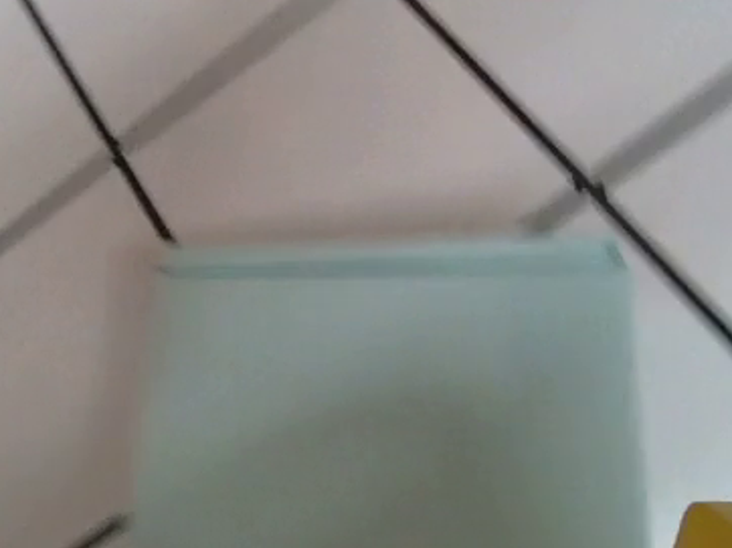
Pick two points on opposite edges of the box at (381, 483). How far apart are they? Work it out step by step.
Physical size ≈ 12.7 cm
Edge pixels: (136, 483), (644, 483)
Size in the image = 644 - 136 = 508 px
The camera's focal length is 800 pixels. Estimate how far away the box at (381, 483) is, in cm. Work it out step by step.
Distance from the camera = focal length · physical size / size in the image = 800 · 12.7 / 508 = 20.0 cm
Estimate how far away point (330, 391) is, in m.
0.208
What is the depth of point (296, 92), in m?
0.240
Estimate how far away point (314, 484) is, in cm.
20.2
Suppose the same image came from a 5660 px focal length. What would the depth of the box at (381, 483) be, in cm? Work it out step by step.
Distance from the camera = focal length · physical size / size in the image = 5660 · 12.7 / 508 = 141.5 cm
